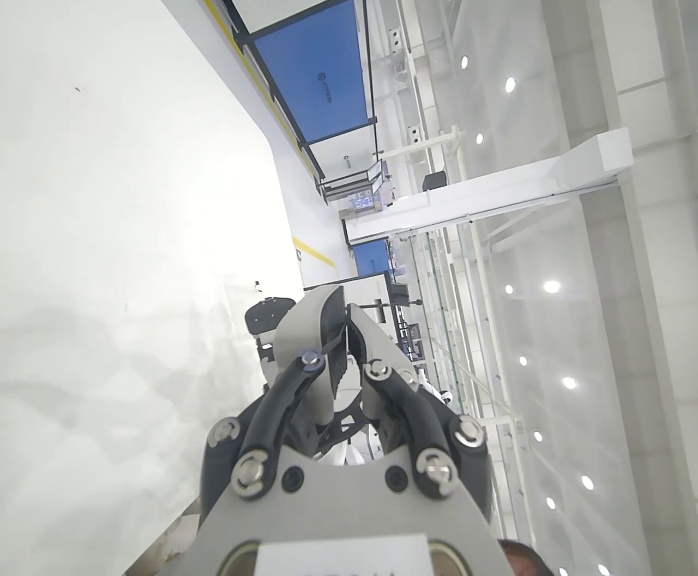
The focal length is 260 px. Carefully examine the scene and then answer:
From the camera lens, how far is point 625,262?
94.71 inches

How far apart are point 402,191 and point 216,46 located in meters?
3.68

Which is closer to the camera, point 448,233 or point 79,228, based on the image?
point 79,228

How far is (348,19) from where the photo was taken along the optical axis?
1675 mm

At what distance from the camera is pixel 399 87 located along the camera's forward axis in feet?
13.02

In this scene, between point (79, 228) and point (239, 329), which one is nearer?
point (79, 228)

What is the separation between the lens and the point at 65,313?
6.23 inches

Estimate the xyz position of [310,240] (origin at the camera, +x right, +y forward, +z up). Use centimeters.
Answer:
(-37.7, 265.1, 69.5)

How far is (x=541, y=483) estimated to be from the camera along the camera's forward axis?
3903mm

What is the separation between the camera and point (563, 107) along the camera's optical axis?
2527mm

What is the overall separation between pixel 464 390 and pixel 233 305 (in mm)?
5466

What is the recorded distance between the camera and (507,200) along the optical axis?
9.728 feet

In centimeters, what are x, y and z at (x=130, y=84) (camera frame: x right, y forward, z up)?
(-21.6, 24.0, 22.2)

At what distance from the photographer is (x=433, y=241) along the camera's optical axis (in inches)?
195.49

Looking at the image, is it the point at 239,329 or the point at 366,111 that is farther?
the point at 366,111

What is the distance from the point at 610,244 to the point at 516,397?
2.86 meters

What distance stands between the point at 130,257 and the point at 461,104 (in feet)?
18.17

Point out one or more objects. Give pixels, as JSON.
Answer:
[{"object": "thin black zip tie", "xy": [332, 345]}]
